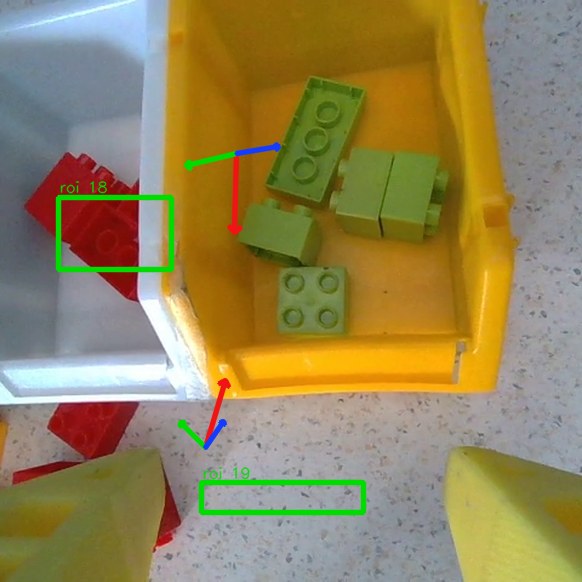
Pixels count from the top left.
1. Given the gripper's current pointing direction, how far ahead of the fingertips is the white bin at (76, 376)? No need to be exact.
Approx. 11 cm.
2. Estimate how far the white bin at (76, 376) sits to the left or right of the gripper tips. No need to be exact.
About 11 cm to the left, I think.
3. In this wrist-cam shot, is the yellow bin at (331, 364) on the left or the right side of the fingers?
I'd say right.
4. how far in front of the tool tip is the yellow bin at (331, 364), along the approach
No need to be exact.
9 cm or so.
